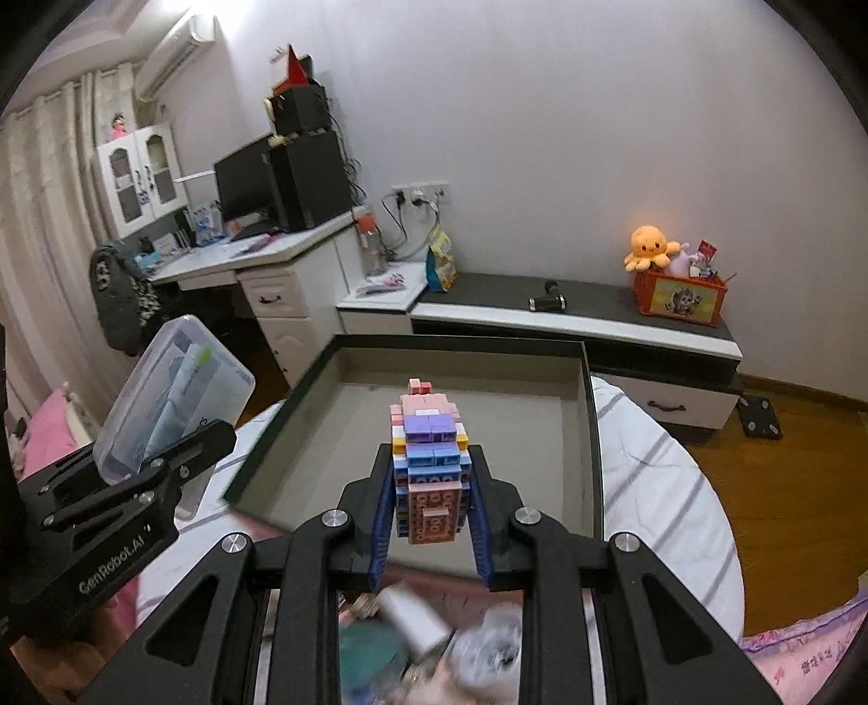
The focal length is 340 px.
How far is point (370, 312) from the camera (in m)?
1.20
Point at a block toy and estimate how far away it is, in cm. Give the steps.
Position in the image: (432, 463)
Edge pixels: (392, 462), (469, 458)
Size in pixels = sqrt((469 - 392)^2 + (462 - 458)^2) = 77 px
Physical size: about 2.3 cm
Depth = focal length * physical size / size in pixels = 340 * 2.3 / 77 = 10.2 cm
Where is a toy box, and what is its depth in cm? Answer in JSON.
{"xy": [661, 294], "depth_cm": 90.3}
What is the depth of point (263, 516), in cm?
26.3
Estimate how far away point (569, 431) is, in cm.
29.5
